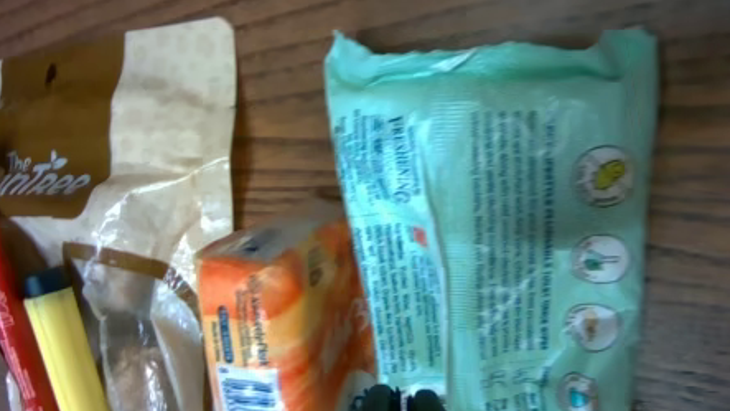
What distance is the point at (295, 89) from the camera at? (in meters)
0.164 meters

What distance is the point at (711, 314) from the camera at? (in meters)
0.125 meters

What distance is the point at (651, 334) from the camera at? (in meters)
0.133 meters

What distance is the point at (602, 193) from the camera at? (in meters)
0.108 meters

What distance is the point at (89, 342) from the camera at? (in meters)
0.194 meters

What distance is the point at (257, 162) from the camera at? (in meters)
0.177 meters

